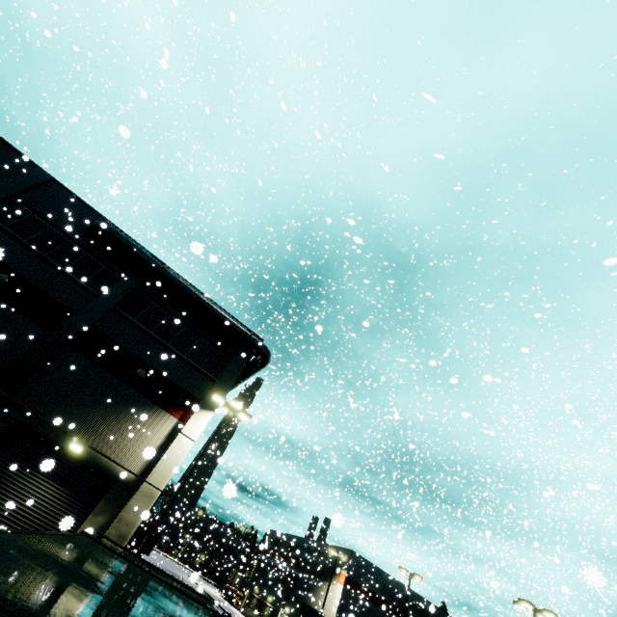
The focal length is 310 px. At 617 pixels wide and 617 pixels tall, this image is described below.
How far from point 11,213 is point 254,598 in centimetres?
5742

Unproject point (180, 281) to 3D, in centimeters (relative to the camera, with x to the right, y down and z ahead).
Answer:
(-773, -160, 1867)

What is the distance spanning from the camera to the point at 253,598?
46.6 meters

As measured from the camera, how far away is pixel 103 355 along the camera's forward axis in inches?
634

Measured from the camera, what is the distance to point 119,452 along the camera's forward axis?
14711mm

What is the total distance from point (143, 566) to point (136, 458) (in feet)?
43.5

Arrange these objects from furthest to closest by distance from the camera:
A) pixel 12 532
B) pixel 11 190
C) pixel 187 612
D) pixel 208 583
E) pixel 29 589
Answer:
pixel 208 583 > pixel 11 190 > pixel 187 612 > pixel 12 532 > pixel 29 589

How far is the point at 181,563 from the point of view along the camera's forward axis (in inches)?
2751

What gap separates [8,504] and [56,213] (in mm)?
16956

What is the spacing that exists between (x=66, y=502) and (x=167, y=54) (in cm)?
1728

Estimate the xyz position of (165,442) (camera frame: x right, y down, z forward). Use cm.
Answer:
(-737, 687, 1588)

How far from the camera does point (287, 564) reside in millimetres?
45156

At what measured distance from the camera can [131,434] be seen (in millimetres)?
9648

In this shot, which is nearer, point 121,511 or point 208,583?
point 121,511

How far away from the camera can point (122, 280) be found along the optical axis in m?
18.0

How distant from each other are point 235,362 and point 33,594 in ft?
60.5

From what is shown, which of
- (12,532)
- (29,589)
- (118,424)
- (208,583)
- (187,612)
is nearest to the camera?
(29,589)

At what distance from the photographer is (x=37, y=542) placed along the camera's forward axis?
7.76 feet

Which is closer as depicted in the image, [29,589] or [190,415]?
[29,589]

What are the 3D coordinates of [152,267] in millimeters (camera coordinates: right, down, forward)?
(-9163, -2411, 18156)

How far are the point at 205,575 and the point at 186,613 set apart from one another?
9187 centimetres

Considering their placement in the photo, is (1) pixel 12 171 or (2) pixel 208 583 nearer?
(1) pixel 12 171

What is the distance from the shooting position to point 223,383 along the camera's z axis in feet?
60.7
